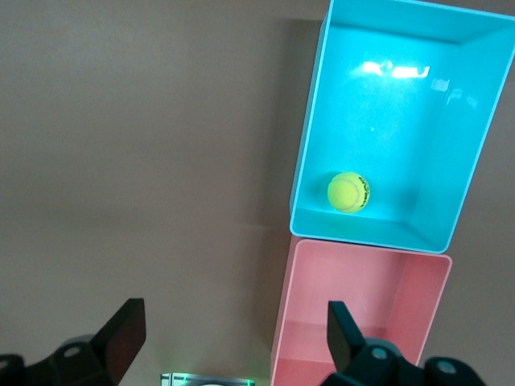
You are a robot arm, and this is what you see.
Q1. Which direction, left or right, would a camera pan that heads toward the tennis ball?
A1. Right

Q2. Which side of the frame, right or left, holds the tennis ball?
A2. Right

